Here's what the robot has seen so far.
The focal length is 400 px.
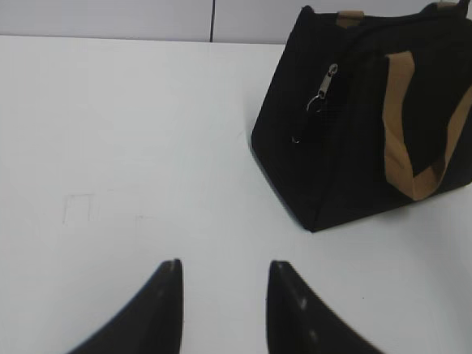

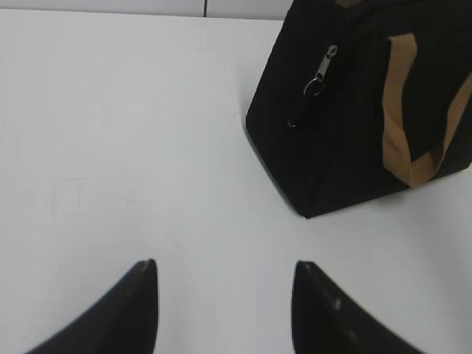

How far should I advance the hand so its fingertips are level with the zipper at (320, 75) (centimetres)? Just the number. 27.4
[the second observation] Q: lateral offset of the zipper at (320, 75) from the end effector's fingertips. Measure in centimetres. right by 8.9
